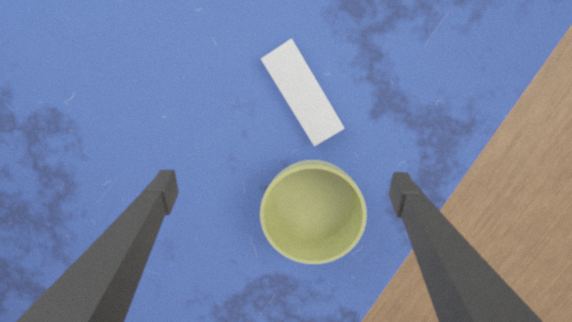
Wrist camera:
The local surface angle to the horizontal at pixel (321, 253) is 86°.
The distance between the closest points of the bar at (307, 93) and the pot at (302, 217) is 0.6 inches.
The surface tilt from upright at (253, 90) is 90°.
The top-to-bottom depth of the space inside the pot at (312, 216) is 1.5 inches.
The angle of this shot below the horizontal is 75°.
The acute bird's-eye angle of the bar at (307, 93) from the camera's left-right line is 58°.
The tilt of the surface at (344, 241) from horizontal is 84°.
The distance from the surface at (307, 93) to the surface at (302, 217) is 5.2 inches.
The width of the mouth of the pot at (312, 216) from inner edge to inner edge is 3.8 inches.
